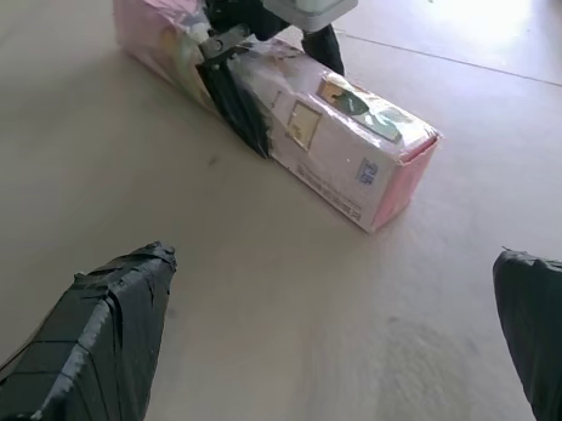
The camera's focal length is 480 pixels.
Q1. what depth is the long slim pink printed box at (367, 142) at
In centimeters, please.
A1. approx. 24.0 centimeters

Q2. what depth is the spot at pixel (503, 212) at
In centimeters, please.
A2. approx. 28.5 centimeters

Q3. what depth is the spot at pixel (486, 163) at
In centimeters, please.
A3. approx. 31.2 centimeters

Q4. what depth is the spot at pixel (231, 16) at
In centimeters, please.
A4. approx. 27.6 centimeters

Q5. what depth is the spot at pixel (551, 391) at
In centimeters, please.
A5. approx. 7.6 centimeters

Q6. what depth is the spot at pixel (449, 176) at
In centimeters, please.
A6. approx. 30.2 centimeters

